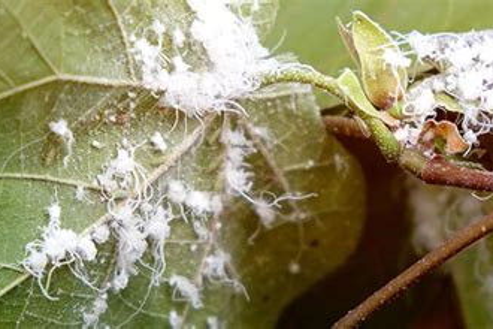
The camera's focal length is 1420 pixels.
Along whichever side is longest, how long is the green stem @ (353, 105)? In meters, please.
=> Around 0.020 m.
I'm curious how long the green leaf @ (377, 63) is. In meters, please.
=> Around 0.014 m.
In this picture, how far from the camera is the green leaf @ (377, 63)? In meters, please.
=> Around 0.206 m.
